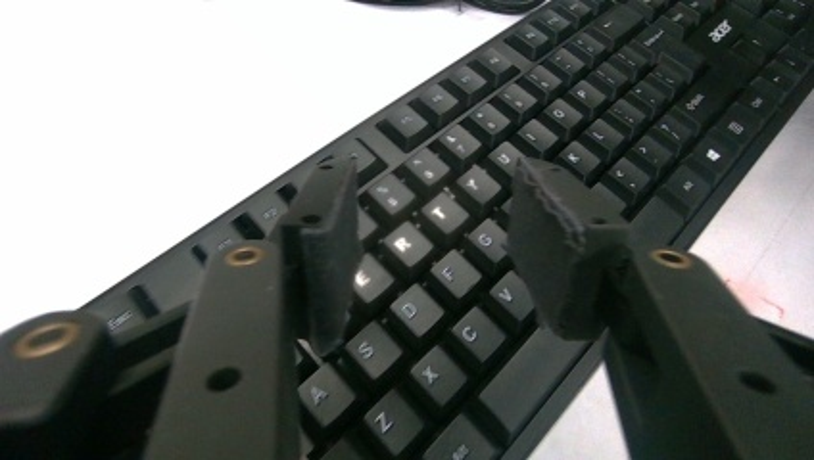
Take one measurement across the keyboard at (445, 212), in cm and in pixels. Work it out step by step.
Physical size ≈ 12.9 cm
Opposite edges: (378, 112), (570, 399)
Size in the image = √((570 - 378)² + (399 - 112)²) = 345 px
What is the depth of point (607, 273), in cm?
8.1
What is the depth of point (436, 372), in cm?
12.8
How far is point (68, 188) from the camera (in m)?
0.168
